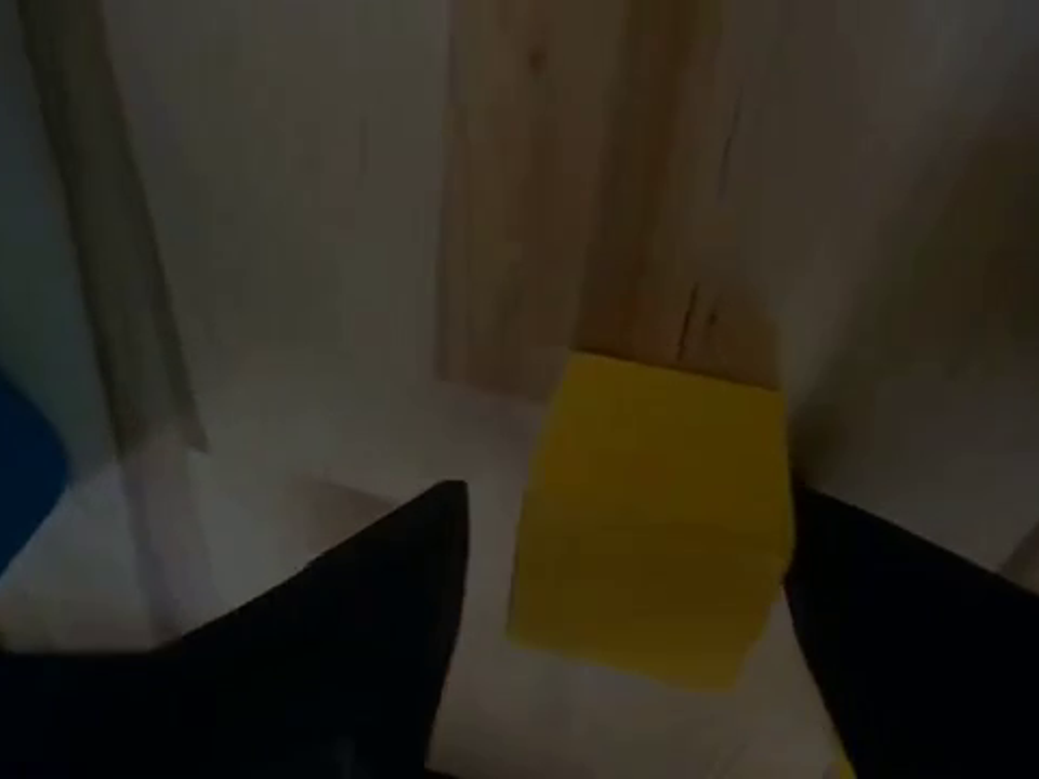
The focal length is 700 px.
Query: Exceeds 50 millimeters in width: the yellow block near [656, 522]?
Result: No.
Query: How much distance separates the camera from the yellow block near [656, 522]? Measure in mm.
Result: Seen from the camera, the yellow block near [656, 522] lies at a depth of 77 millimeters.
